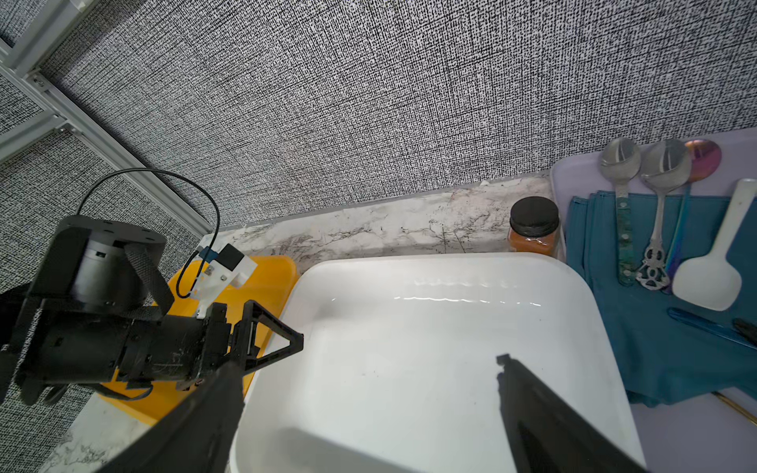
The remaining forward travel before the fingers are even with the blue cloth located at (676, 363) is 9.0 cm.
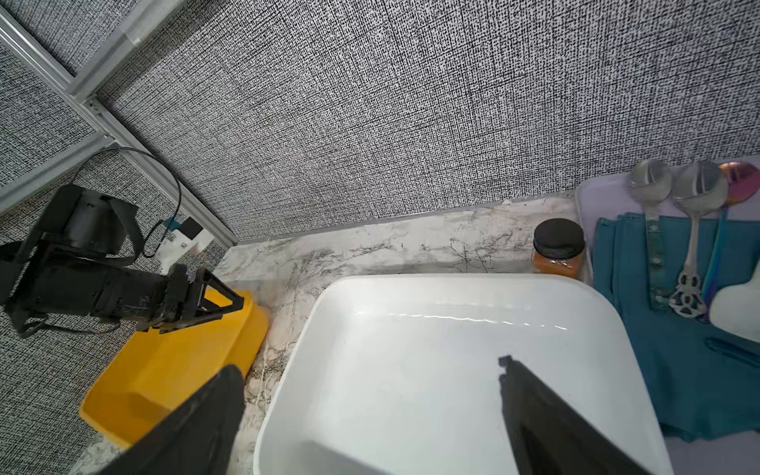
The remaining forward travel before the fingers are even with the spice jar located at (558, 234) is 18.2 cm.
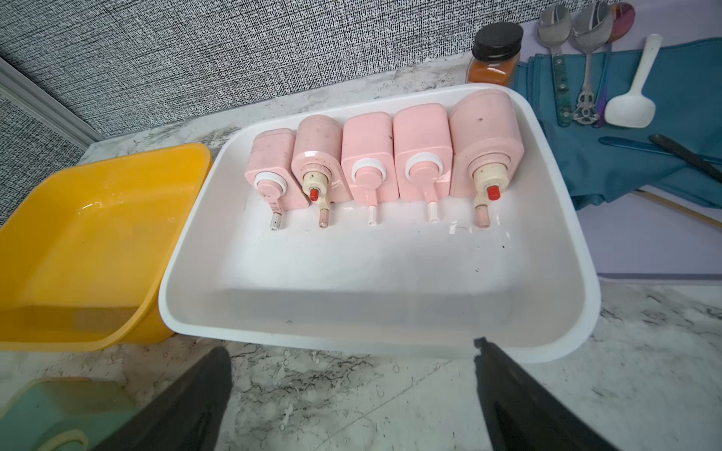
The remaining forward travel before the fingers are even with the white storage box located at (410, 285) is 13.9 cm.
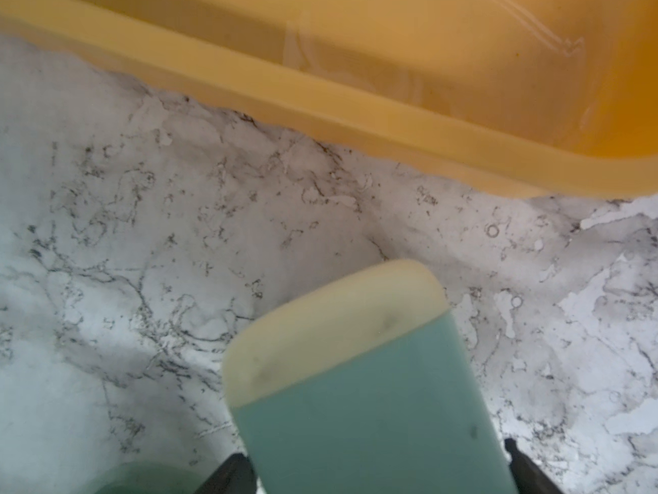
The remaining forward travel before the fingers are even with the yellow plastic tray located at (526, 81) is 10.0 cm.
